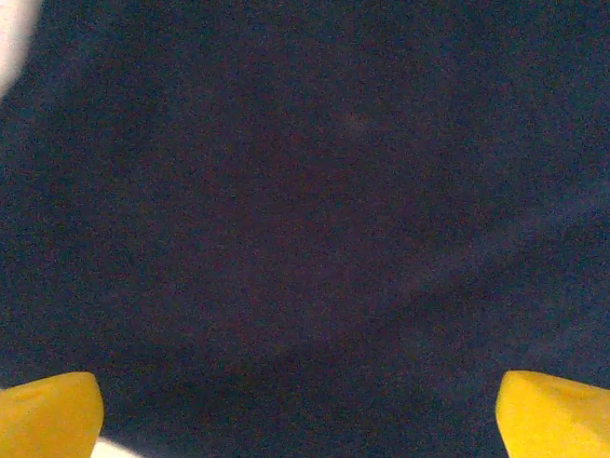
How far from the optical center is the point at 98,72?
0.12 m

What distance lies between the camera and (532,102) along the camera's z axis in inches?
5.22

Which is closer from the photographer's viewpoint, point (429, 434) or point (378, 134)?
point (378, 134)

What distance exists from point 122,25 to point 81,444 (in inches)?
4.35

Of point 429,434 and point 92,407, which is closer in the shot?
point 92,407

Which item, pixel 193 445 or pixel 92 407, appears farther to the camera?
pixel 193 445

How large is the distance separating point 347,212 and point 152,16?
0.08 m

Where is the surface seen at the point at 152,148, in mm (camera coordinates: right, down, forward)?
(-48, -25, 133)

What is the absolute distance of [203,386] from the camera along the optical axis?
15.5 cm

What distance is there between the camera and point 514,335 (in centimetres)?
15.5

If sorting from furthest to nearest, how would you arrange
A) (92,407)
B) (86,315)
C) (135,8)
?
(86,315)
(135,8)
(92,407)

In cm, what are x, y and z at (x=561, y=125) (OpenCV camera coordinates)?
(8.1, -3.2, 13.5)

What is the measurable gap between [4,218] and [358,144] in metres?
0.12

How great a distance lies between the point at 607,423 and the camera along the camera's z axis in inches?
2.68

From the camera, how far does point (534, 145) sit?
0.14 m

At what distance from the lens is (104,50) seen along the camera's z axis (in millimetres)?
124

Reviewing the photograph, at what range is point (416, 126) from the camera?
0.13 meters

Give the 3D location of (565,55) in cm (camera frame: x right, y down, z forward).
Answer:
(7.8, -5.2, 12.9)

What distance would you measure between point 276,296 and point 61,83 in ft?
0.31

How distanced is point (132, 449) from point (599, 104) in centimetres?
20.3

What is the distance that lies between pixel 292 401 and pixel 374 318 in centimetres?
4.4

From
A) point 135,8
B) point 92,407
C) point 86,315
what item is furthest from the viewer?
point 86,315

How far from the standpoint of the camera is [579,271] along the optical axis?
149mm
